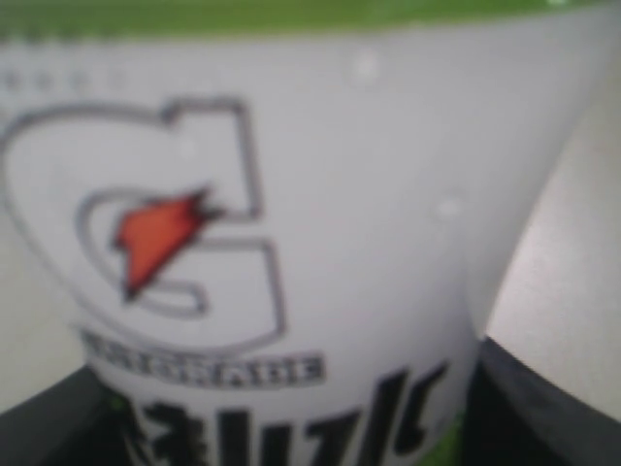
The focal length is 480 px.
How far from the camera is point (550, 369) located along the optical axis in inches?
6.74

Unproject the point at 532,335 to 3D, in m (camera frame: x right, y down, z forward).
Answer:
(0.086, 0.047, 0.185)

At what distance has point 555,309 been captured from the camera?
194 millimetres

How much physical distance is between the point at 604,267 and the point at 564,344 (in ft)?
0.171

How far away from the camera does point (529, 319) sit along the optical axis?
191 mm

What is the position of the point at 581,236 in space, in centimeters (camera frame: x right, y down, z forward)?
(13.0, 1.2, 23.0)

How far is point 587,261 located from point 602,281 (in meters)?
0.013

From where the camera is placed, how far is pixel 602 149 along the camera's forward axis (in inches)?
11.70

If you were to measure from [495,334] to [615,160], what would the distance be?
6.46 inches

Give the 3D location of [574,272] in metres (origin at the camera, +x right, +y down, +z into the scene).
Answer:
(0.116, 0.026, 0.210)

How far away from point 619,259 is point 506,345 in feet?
0.247

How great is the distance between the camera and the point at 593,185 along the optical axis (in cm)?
26.5

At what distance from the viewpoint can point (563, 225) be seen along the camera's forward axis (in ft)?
0.784

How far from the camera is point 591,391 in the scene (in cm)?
16.2

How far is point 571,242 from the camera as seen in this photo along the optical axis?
0.228 meters

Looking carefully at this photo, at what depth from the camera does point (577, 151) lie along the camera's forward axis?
29.9 centimetres

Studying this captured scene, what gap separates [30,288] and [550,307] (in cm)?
25.4
